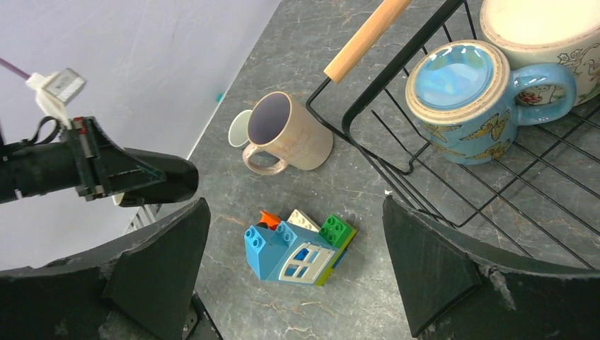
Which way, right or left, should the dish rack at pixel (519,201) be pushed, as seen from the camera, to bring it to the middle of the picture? Left
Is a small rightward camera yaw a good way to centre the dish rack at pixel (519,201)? Yes
